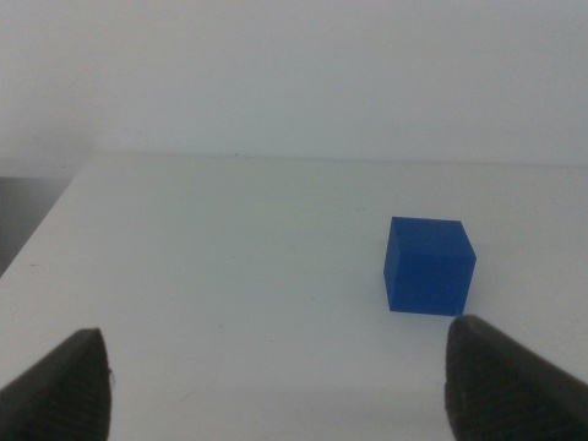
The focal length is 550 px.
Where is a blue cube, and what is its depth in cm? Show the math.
Position in the image: (431, 257)
Endpoints: (425, 312), (433, 219)
Apparent span = sqrt((433 - 425)^2 + (312 - 219)^2) = 93 px
True span: about 6.6 cm
Depth = focal length * true span / apparent span = 550 * 6.6 / 93 = 39.0 cm
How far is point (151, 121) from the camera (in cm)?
60.9
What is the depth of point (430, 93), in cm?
58.9
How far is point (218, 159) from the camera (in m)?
0.63
